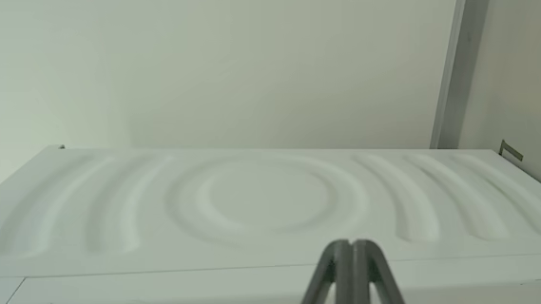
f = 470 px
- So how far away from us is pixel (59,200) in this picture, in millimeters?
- Somewhere near 685 mm.
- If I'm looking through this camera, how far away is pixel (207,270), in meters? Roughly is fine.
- 0.51 m or so.
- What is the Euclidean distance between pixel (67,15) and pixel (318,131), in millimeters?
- Roughly 497 mm.
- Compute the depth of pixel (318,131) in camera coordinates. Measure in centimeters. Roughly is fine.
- Estimated at 102 cm.
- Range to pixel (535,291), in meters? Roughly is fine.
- Approximately 0.44 m.
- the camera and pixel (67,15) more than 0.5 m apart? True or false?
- True
